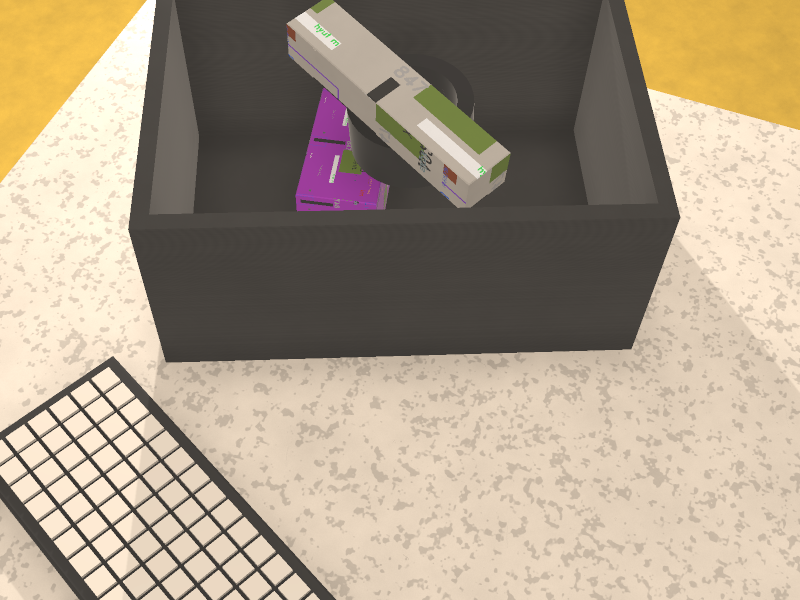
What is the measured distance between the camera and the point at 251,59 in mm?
937

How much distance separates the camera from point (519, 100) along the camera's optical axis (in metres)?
0.994

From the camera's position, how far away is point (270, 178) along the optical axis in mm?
984

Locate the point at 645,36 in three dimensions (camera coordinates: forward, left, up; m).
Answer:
(2.391, -0.544, 0.583)

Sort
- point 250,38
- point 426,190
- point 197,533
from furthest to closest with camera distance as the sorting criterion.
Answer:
point 426,190, point 250,38, point 197,533

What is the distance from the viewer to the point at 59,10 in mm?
2391

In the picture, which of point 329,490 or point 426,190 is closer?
point 329,490

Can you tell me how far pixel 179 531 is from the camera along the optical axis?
0.770 meters

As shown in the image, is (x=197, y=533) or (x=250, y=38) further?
(x=250, y=38)

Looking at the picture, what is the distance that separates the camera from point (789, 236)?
96.4cm

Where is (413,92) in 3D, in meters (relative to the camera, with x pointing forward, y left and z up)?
(0.818, -0.010, 0.157)

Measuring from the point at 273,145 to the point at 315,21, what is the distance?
0.605ft

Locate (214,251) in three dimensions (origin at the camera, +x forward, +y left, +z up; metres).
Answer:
(0.756, 0.130, 0.034)

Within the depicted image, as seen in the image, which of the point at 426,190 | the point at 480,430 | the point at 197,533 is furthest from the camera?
the point at 426,190

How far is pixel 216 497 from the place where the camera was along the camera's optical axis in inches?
30.93

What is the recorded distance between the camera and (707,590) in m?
0.772

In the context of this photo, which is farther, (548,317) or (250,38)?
(250,38)

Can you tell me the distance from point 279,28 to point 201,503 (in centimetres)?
40.0

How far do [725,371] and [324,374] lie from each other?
1.070 feet

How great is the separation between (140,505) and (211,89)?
0.383 metres

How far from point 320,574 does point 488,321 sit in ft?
0.759

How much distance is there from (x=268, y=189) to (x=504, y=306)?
0.881ft

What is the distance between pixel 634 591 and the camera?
77.1 cm
